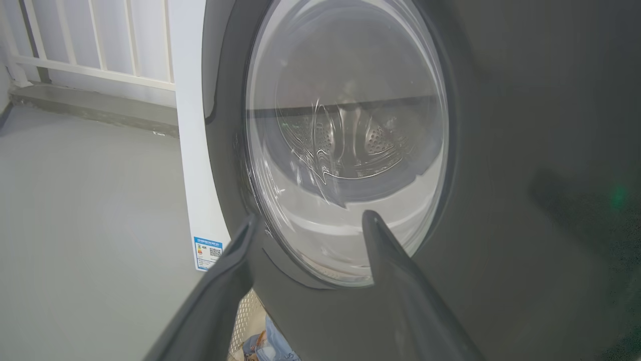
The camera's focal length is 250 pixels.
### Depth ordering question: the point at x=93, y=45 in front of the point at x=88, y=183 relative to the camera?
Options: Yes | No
No

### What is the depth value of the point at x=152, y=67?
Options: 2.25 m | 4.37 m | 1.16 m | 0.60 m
1.16 m

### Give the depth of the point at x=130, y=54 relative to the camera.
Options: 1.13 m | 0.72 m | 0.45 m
1.13 m

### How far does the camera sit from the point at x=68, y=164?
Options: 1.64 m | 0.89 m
0.89 m

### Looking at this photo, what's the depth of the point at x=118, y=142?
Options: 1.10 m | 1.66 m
1.10 m

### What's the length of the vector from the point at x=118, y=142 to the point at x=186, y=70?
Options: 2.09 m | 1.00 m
1.00 m

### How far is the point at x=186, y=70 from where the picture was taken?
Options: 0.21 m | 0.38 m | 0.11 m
0.38 m

